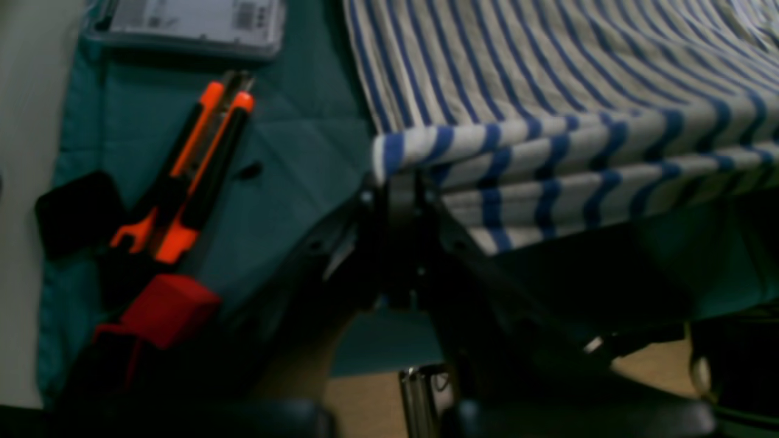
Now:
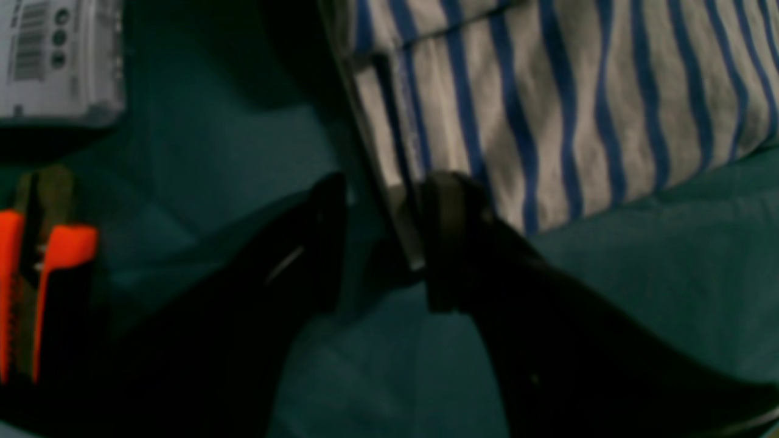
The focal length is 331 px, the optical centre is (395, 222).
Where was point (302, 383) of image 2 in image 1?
[339, 191]
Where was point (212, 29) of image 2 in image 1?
[315, 29]
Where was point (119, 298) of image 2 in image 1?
[253, 136]
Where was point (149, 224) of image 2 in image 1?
[275, 103]
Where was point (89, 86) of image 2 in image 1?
[271, 34]
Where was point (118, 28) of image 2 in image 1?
[283, 20]
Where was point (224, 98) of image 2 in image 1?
[317, 53]
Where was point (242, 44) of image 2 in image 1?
[327, 34]
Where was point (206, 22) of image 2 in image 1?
[314, 26]
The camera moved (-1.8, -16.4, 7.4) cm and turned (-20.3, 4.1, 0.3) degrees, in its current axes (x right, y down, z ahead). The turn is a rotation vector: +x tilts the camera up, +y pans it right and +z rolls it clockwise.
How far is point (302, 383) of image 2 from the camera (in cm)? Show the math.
Same point in image 1: (339, 191)
Lens distortion: small
Without the rotation = (339, 191) rotated by (20.3, -4.1, -0.3) degrees = (306, 62)
Disparity in y = 62 − 383 = -321 px
Pixels from centre = 62 − 222 = -160 px
Depth = (focal length × move down − pixels from centre × move ahead) / disparity = (331 × (-16.4) − (-160) × 7.4) / (-321) = (-5428.4 − (-1184)) / (-321) = -4244.4 / (-321) = 13.2 cm
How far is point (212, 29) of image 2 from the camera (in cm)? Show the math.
Same point in image 1: (315, 29)
Lens distortion: small
Without the rotation = (315, 29) rotated by (20.3, -4.1, -0.3) degrees = (253, -189)
Disparity in y = -189 − 29 = -218 px
Pixels from centre = -189 − 222 = -411 px
Depth = (focal length × move down − pixels from centre × move ahead) / disparity = (331 × (-16.4) − (-411) × 7.4) / (-218) = (-5428.4 − (-3041.4)) / (-218) = -2387 / (-218) = 10.9 cm
